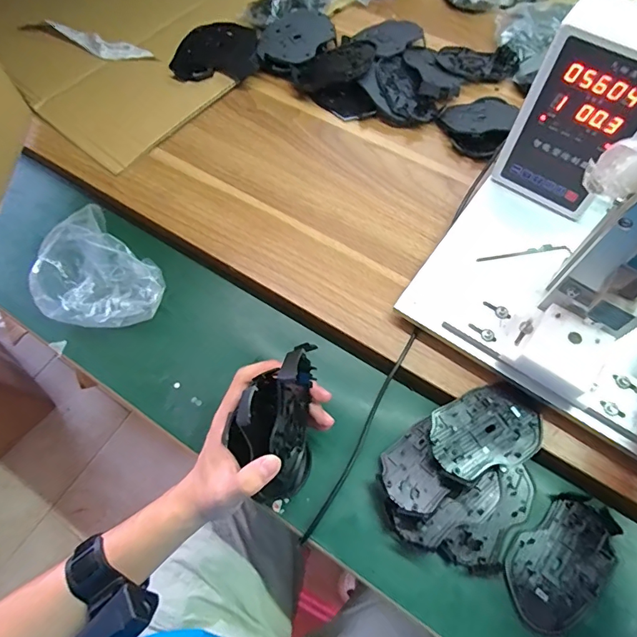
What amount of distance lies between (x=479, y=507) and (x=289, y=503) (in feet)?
0.572

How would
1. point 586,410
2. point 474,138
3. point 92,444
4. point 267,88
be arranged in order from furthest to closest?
point 92,444, point 267,88, point 474,138, point 586,410

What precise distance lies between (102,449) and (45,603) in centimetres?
87.5

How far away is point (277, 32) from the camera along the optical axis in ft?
2.061

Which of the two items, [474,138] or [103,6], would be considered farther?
[103,6]

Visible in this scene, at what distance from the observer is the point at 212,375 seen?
483mm

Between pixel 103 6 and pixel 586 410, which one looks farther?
pixel 103 6

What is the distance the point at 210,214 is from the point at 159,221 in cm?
6.3

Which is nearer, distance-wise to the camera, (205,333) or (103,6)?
(205,333)

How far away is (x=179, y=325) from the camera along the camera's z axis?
1.668 feet

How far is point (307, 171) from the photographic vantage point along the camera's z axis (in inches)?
22.08

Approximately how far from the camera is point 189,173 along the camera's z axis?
1.875ft

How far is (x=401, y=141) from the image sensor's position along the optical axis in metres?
0.591

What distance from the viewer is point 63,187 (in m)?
0.590

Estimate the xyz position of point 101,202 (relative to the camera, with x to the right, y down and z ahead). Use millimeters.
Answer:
(-269, -144, 557)

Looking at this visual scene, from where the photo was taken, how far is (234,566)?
1.757 feet

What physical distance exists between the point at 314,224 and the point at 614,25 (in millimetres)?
323

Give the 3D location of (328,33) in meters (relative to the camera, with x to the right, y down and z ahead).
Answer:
(0.015, -0.416, 0.656)

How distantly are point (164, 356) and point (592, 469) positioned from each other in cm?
43.9

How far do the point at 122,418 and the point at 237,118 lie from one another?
90.9 cm

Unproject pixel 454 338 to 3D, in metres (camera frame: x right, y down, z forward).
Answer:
(0.133, 0.019, 0.439)

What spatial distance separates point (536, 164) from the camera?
472 millimetres

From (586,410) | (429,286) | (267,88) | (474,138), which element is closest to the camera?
(586,410)
